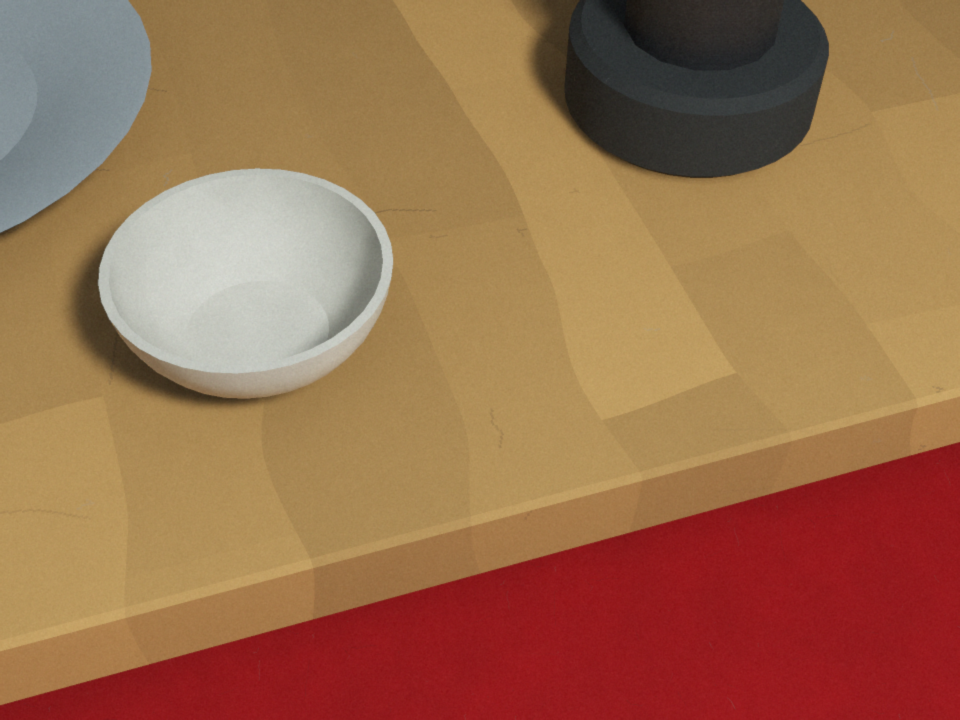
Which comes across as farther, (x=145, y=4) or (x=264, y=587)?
(x=145, y=4)

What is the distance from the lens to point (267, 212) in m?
0.432

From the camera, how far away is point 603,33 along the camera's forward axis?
1.564 ft

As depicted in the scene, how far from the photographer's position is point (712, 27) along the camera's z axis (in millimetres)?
450

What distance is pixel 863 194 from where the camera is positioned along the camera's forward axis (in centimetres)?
47.5

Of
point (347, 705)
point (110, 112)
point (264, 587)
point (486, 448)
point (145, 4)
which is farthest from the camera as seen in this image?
point (347, 705)

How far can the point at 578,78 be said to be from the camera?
1.571 feet

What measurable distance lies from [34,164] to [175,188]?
7.2 centimetres

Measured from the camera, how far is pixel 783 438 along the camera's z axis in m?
0.402

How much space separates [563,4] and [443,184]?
0.401ft

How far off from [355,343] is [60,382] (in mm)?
96

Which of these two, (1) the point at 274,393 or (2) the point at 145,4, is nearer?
(1) the point at 274,393

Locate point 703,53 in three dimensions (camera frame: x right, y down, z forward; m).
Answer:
(0.076, -0.105, 0.458)

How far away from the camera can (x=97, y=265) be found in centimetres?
44.4

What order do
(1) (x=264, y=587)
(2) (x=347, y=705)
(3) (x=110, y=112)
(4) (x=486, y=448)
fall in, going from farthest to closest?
(2) (x=347, y=705) → (3) (x=110, y=112) → (4) (x=486, y=448) → (1) (x=264, y=587)

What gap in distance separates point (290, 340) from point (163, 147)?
4.41 inches

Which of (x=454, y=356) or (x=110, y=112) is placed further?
(x=110, y=112)

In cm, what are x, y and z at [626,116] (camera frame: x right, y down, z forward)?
(5.1, -8.4, 46.5)

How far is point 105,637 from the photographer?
361mm

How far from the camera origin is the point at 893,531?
1166 mm

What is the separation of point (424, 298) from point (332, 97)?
11.2cm

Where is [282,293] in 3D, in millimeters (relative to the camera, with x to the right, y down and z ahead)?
(-63, -21, 431)

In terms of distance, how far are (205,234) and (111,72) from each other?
102mm
